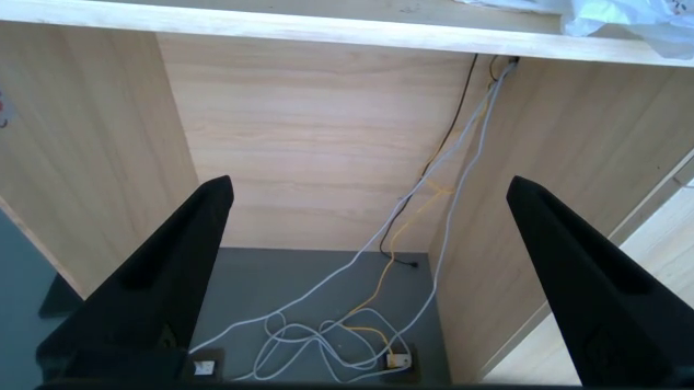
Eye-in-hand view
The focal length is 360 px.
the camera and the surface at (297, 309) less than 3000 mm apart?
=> yes
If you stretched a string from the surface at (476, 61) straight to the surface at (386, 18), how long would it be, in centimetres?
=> 68.1 cm
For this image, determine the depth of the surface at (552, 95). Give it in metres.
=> 0.674 m
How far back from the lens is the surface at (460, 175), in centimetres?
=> 105.3 cm
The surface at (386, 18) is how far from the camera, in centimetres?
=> 23.5 cm
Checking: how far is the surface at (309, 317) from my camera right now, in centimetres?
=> 114.4 cm
